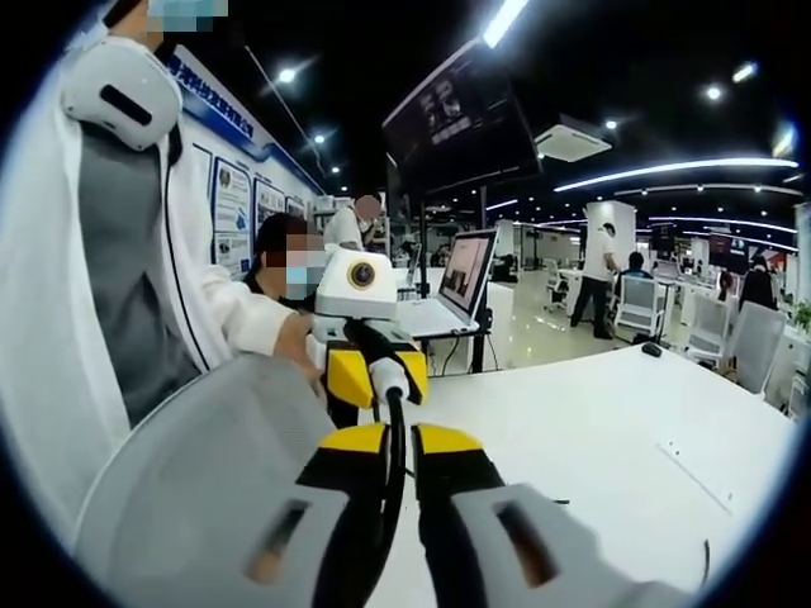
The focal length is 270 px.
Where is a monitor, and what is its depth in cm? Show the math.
Pixel: (463, 284)
Edge pixels: (456, 307), (479, 231)
Apparent span = sqrt((479 - 456)^2 + (307 - 231)^2) = 79 px
Physical span: about 22.5 cm
Distance from the camera = focal length * physical span / apparent span = 270 * 22.5 / 79 = 76.9 cm
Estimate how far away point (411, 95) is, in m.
0.605
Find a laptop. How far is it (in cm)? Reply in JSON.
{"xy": [449, 313], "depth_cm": 76.0}
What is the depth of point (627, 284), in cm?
192.1
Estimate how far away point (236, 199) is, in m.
1.968
